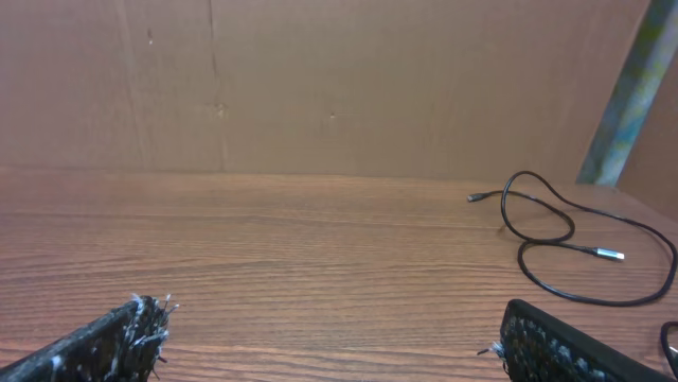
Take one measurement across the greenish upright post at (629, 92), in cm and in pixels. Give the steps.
True span ~ 6.9 cm
Edges: (614, 86), (651, 101)
Span in pixels = sqrt((651 - 614)**2 + (101 - 86)**2) = 40 px
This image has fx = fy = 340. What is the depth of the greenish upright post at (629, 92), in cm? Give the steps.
Distance from the camera = focal length * true span / span in pixels = 340 * 6.9 / 40 = 58.6 cm
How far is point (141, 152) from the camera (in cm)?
62.2
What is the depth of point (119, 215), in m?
0.485
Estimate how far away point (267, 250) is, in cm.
42.6
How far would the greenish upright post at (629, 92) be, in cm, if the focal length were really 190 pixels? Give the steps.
Distance from the camera = focal length * true span / span in pixels = 190 * 6.9 / 40 = 32.8 cm
